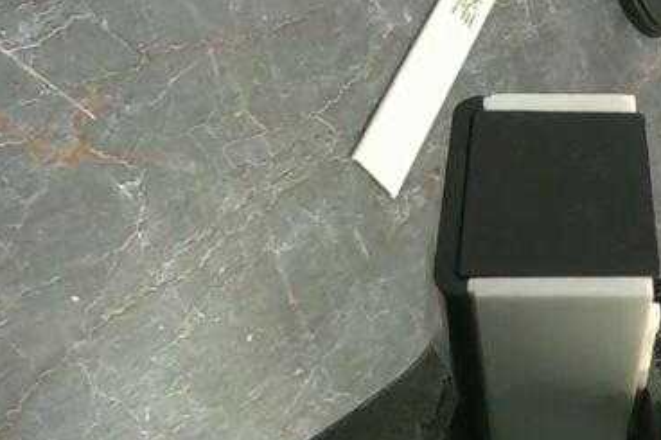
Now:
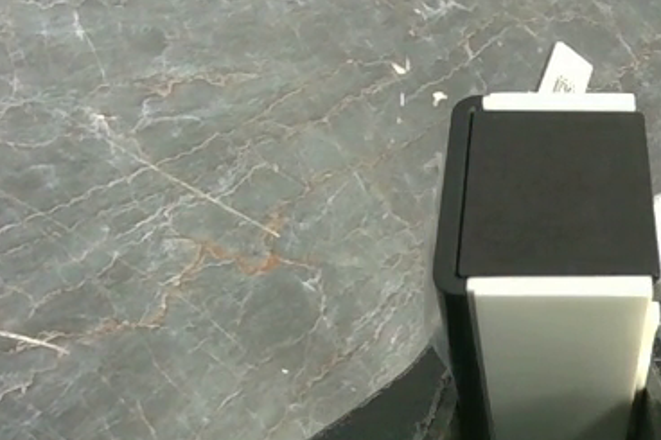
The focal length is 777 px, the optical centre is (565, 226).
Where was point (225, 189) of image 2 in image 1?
[26, 40]
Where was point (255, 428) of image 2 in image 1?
[22, 370]
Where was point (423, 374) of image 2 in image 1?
on the gripper
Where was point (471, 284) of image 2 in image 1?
moved
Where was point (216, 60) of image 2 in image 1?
out of view
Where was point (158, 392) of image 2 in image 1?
out of view
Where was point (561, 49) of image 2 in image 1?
out of view
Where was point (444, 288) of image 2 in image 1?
on the gripper
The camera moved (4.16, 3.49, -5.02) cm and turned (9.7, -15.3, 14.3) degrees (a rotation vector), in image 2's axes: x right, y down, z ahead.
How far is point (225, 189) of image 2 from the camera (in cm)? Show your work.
Same point in image 1: (26, 40)
Lens distortion: too large to triangulate
Estimated depth: about 31.8 cm
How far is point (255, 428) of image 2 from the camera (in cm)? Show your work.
Same point in image 1: (22, 370)
Lens distortion: too large to triangulate
Estimated depth: about 29.2 cm
